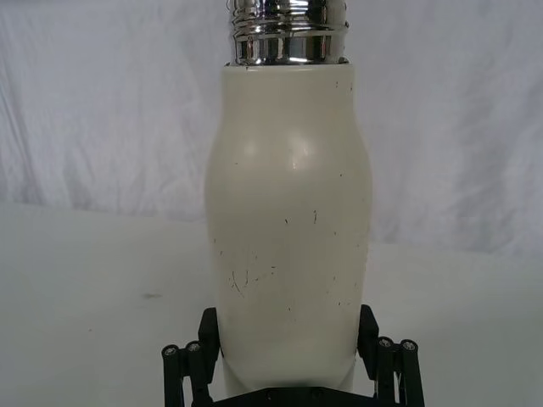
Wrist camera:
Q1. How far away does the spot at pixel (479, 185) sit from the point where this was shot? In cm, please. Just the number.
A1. 42

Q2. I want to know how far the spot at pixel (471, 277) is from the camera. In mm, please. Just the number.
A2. 343

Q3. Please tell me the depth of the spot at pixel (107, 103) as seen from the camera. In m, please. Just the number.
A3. 0.52

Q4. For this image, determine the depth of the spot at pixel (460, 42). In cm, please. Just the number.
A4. 37

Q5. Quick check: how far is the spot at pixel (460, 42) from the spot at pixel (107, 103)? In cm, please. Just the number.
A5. 49

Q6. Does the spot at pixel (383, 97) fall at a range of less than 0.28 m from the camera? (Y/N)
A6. N

